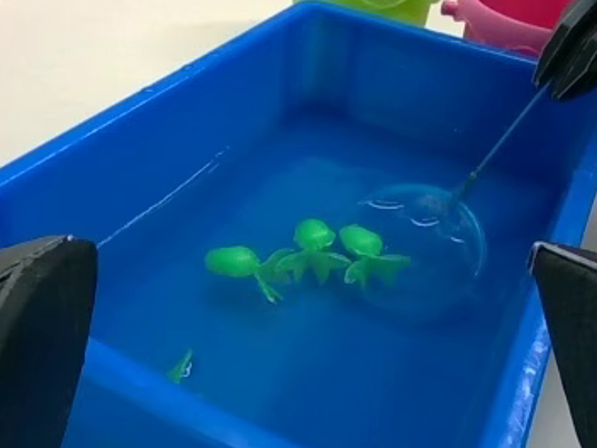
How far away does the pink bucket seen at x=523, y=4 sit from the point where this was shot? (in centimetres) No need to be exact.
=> approx. 46 cm
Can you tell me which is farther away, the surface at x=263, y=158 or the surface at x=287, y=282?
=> the surface at x=263, y=158
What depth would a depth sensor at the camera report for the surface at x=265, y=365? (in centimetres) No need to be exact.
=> approx. 26 cm
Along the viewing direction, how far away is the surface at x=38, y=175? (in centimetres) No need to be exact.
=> approx. 25 cm
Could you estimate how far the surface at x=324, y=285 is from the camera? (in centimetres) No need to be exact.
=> approx. 30 cm
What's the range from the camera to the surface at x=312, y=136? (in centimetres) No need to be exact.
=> approx. 42 cm
